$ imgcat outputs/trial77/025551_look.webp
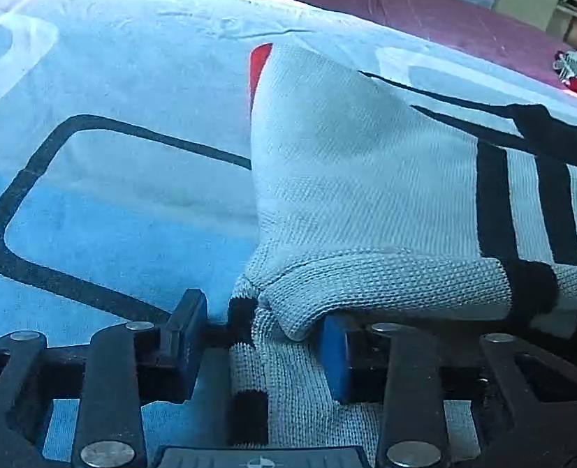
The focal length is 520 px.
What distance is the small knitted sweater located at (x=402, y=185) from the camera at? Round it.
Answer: approximately 8 inches
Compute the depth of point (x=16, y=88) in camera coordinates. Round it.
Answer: approximately 9 inches
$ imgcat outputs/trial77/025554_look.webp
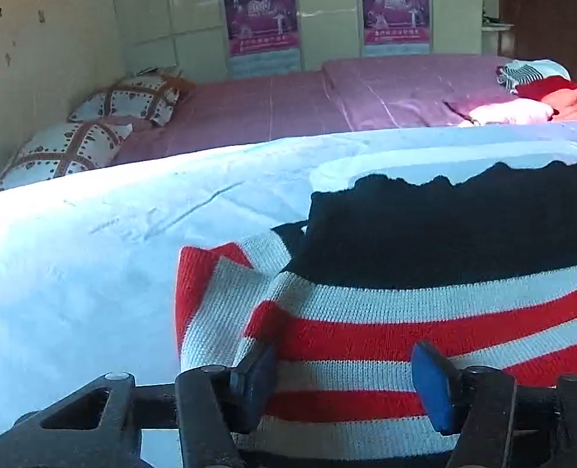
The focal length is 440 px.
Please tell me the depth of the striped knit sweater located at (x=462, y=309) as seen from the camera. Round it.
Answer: approximately 7 inches
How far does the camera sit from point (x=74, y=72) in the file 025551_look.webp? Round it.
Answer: approximately 10 inches
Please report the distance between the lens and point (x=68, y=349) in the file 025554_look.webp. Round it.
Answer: approximately 8 inches
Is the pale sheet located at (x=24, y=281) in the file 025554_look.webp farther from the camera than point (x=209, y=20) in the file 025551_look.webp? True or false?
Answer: false
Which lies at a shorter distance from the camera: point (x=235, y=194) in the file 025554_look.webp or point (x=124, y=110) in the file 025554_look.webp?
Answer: point (x=235, y=194) in the file 025554_look.webp
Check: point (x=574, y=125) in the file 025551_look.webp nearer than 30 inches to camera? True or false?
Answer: true
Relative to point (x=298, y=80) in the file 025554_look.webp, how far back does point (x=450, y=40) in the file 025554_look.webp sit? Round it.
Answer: approximately 21 inches
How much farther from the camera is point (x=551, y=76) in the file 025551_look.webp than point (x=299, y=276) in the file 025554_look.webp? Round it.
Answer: 45 inches
